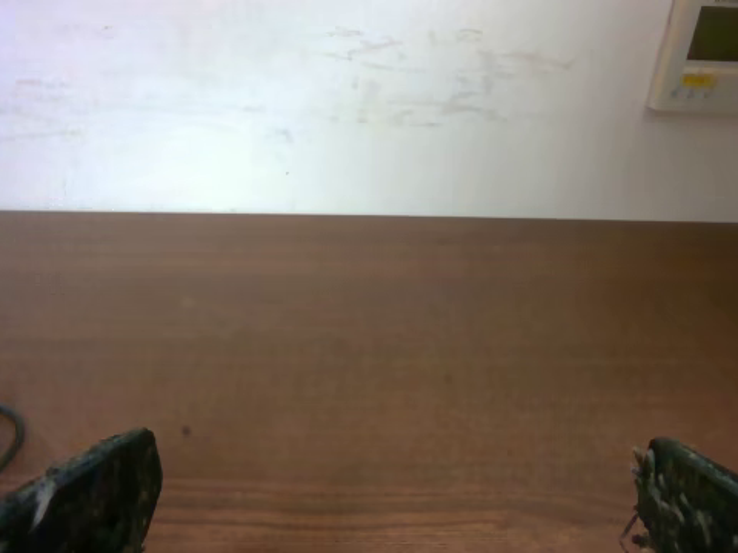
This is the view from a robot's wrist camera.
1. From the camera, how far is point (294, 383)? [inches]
14.1
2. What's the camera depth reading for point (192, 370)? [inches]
14.6
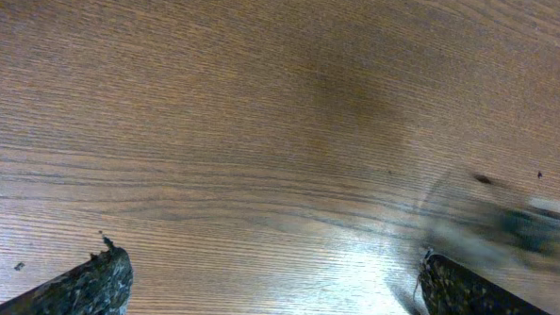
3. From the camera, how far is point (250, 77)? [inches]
7.3
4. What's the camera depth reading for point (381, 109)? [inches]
8.2
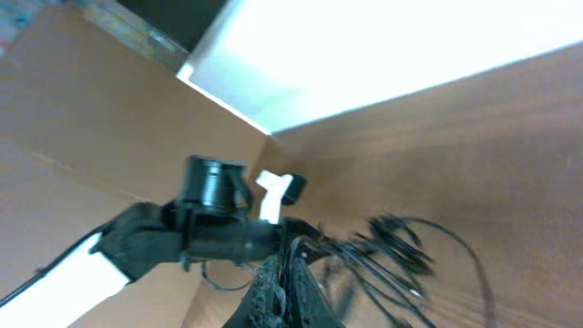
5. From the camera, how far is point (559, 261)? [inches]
12.4
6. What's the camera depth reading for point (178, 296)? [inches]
37.1
